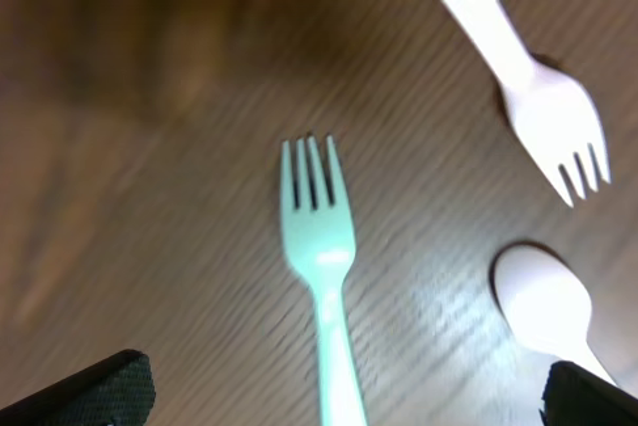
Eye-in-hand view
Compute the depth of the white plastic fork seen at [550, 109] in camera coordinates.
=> 149 mm.
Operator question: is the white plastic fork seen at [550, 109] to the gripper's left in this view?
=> No.
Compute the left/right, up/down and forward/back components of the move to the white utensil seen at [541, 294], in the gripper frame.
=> 78 mm right, 20 mm down and 72 mm forward.
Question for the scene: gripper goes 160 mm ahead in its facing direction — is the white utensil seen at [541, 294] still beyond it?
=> No.
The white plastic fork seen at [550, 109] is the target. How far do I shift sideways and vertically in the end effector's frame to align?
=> 72 mm right and 49 mm up.
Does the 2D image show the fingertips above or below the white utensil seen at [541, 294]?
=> Below.
